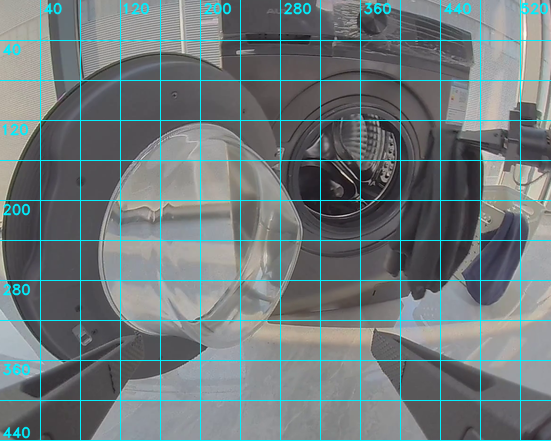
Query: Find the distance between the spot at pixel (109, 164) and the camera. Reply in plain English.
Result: The range from the camera to the spot at pixel (109, 164) is 18.4 centimeters.
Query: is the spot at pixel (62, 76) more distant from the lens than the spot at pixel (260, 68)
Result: yes
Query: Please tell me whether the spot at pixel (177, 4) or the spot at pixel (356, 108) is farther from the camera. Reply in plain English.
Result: In this photo, of the spot at pixel (177, 4) and the spot at pixel (356, 108), the more distant one is the spot at pixel (177, 4).
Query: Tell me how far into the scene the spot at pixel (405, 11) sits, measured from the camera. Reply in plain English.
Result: The camera depth at the spot at pixel (405, 11) is 37.7 centimeters.
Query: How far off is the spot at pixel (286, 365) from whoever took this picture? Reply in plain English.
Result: As far as I can tell, the spot at pixel (286, 365) is 61.1 centimeters from the camera.
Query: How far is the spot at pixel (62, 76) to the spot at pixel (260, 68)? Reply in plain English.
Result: Measured point to point, the spot at pixel (62, 76) and the spot at pixel (260, 68) are 106.1 centimeters apart.
